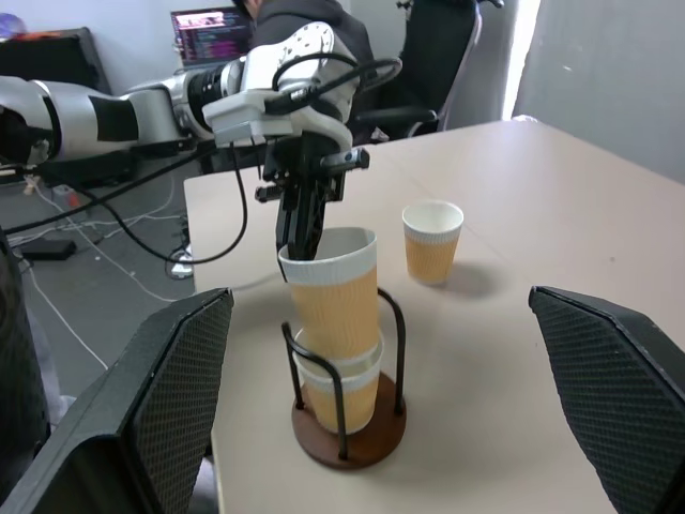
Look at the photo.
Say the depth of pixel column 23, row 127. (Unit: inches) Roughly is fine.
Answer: 13 in.
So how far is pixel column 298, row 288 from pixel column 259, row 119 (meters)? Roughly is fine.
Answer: 0.11 m.
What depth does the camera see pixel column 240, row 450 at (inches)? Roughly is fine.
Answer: 14 in.
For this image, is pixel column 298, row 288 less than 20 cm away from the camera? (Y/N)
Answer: N.
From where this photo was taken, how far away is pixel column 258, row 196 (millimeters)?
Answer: 345 mm.
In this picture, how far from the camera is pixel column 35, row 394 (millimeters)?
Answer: 318 mm.
